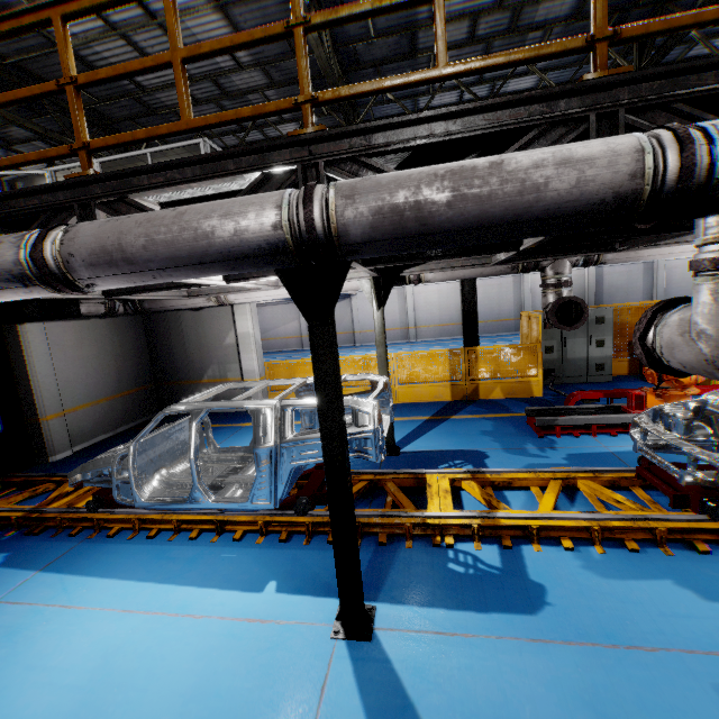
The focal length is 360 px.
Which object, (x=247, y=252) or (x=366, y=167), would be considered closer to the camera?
(x=247, y=252)

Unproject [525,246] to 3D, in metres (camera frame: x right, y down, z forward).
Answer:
(1.90, -1.30, 4.12)

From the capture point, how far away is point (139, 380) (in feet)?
36.6

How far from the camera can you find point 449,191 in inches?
80.5

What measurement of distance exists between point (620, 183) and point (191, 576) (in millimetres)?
5308

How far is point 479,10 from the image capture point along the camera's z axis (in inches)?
317

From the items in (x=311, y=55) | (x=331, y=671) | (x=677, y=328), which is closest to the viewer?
(x=677, y=328)

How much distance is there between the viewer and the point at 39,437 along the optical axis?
8320mm

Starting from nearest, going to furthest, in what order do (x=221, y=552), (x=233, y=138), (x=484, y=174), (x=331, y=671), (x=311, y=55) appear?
(x=484, y=174)
(x=331, y=671)
(x=221, y=552)
(x=311, y=55)
(x=233, y=138)

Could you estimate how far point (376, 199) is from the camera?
212 cm

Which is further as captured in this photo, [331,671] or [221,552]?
[221,552]

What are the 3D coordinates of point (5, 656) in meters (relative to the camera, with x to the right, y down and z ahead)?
(-3.31, 2.77, 3.36)

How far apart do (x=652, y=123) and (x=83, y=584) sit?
6862 mm

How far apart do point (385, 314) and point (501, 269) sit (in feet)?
66.0

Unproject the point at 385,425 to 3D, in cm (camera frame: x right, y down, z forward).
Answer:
(40, 100, 547)

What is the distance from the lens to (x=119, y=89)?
9547 mm

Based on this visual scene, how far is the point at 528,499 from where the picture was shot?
5.08 meters

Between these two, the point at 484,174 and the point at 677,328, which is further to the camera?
the point at 677,328

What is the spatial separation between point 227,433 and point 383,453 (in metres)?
6.26

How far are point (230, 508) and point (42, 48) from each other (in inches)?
426

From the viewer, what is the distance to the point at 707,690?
2545 mm

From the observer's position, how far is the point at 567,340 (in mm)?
10742

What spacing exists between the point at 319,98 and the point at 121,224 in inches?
66.3
